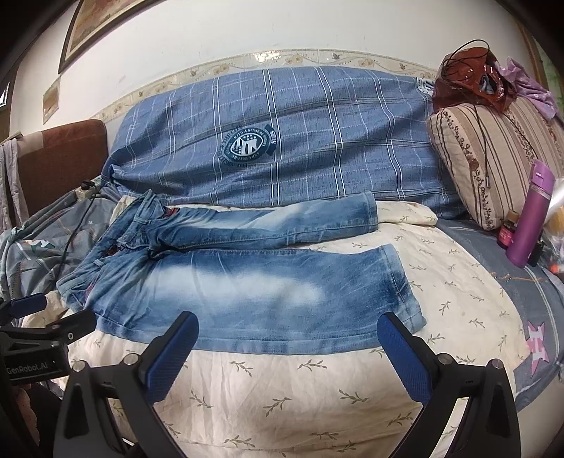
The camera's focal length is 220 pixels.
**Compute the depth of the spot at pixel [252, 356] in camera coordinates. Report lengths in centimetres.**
19.5 centimetres

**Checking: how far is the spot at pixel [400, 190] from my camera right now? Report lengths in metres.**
0.476 metres

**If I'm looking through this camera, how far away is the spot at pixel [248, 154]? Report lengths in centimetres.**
49.6 centimetres

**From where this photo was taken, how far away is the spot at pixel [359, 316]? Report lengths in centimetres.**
21.3 centimetres

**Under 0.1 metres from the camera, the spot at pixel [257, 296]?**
nope

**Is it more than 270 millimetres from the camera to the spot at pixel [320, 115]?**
yep

